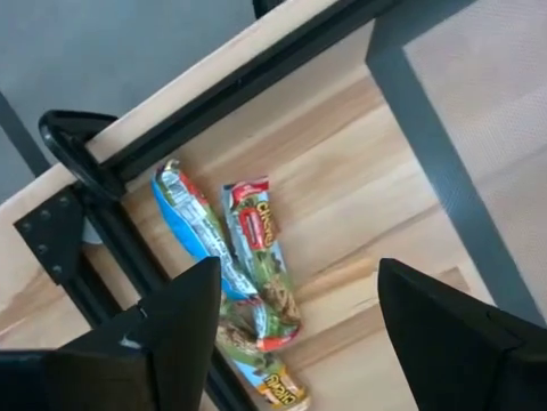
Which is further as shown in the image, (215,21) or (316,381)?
(215,21)

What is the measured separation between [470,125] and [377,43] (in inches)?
3.35

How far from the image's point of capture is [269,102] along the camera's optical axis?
268 millimetres

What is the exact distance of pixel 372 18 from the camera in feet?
0.82

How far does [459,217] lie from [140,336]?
0.26m

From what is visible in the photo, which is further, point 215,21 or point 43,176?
point 215,21

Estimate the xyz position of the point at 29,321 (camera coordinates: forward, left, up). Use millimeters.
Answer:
(324, 220, -104)

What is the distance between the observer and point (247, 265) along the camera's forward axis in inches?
10.65

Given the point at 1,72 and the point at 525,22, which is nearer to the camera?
the point at 525,22

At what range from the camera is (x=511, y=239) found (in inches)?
10.64

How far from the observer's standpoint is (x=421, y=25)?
249 mm

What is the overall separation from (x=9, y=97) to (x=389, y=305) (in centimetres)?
142.6

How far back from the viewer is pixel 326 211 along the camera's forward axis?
28.0 cm

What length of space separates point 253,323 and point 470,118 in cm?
21.6

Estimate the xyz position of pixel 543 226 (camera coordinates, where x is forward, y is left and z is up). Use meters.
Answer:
(0.266, -0.193, -0.015)

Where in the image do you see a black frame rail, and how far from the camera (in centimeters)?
(242,80), 25.3 centimeters

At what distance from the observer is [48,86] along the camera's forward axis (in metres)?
1.14

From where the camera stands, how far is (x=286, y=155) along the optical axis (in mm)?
275
